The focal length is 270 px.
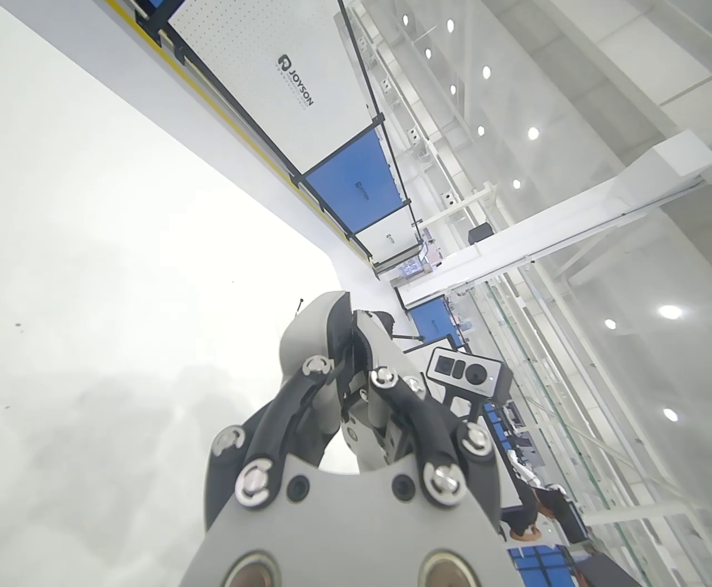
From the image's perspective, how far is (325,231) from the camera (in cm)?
249.6

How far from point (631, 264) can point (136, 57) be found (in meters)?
4.56

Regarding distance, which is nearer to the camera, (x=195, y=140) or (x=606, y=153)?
(x=195, y=140)

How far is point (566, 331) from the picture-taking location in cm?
416.5

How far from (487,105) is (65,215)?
17.850 ft

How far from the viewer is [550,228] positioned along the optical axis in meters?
2.72

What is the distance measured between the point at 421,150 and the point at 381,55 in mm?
2138

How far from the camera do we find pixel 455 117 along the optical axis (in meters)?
4.82

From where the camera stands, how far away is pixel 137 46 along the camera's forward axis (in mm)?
1080

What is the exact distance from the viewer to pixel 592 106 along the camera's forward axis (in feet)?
8.27

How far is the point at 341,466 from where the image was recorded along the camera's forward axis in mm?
384

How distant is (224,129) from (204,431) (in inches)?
71.92

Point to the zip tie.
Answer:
(301,303)

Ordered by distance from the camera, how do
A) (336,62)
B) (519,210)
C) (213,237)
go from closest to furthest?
1. (213,237)
2. (336,62)
3. (519,210)

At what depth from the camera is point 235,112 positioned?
159.4cm

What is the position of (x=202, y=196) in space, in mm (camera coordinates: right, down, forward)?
(-207, -157, 347)

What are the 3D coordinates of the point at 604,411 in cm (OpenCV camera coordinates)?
(385.4, 154.8, 373.5)

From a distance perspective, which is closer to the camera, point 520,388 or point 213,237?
point 213,237
